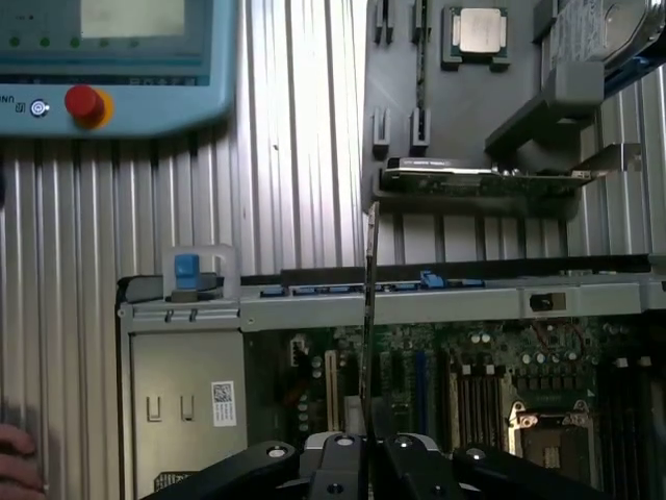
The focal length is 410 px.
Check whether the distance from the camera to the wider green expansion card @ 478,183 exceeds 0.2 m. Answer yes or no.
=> yes
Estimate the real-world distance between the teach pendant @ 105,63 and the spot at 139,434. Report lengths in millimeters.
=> roughly 335 mm
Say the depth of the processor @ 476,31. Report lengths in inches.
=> roughly 15.0 in
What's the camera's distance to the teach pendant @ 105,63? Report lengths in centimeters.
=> roughly 38.0 cm
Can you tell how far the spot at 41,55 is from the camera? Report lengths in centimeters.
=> roughly 38.4 cm
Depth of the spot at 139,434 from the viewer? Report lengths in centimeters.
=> roughly 23.5 cm
